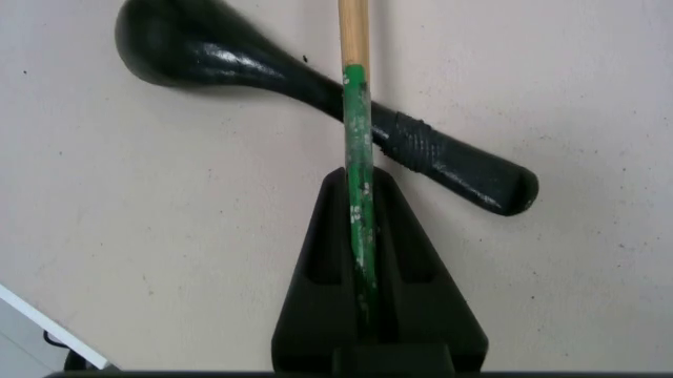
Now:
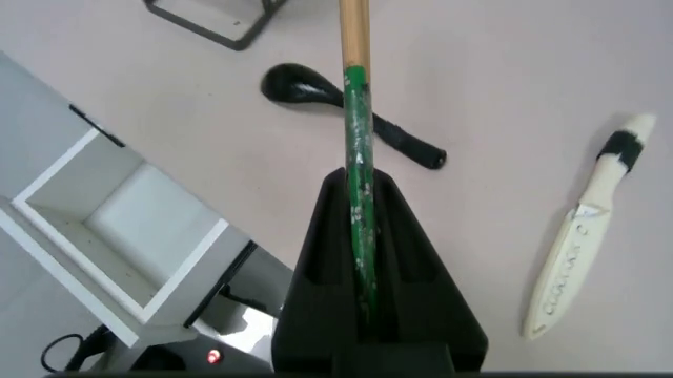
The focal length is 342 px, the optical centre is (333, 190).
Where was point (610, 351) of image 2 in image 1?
out of view
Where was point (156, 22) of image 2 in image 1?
out of view
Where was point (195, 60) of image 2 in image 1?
out of view
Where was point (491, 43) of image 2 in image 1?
out of view
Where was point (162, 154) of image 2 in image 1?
out of view
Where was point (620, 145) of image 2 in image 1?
out of view
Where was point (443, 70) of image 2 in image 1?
out of view
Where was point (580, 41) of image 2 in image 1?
out of view
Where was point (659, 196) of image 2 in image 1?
out of view
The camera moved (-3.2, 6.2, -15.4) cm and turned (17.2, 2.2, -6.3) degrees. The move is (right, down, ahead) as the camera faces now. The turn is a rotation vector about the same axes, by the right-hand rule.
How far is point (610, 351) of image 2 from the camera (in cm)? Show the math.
Match in image 1: out of view, so can't triangulate
Depth by eye ≈ 22.8 cm
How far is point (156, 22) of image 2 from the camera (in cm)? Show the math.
Match in image 1: out of view, so can't triangulate
Depth by eye ≈ 33.5 cm
